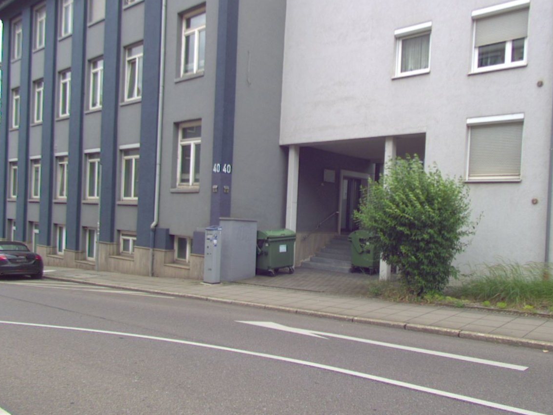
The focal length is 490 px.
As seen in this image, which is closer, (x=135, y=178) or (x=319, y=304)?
(x=319, y=304)

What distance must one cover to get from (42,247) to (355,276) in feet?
53.0

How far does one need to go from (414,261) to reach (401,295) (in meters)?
0.94

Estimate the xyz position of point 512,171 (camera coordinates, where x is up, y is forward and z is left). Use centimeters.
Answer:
(86, 1185, -583)

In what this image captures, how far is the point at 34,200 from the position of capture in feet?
82.8

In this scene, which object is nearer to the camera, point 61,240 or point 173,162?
point 173,162

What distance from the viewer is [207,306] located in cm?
1105

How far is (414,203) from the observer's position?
33.6 feet

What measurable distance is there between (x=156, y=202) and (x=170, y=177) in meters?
1.09

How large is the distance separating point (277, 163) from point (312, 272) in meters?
3.88

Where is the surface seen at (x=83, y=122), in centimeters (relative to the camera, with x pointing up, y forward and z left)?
(361, 2175, 847)

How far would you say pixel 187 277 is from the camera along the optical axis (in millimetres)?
15937

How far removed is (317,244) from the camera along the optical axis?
18584 millimetres

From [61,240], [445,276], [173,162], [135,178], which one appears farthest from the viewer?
[61,240]

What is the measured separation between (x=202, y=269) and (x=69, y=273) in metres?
7.83

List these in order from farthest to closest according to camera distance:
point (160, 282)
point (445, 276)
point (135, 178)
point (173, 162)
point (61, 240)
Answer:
point (61, 240) → point (135, 178) → point (173, 162) → point (160, 282) → point (445, 276)

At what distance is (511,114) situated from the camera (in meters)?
11.8

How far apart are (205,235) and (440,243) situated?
775 centimetres

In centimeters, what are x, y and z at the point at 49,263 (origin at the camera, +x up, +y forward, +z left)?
(-257, 2318, 1065)

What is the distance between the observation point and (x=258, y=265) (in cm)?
1557

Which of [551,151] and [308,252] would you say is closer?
[551,151]

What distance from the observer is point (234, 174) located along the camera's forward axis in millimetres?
15660

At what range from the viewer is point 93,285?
15.9m
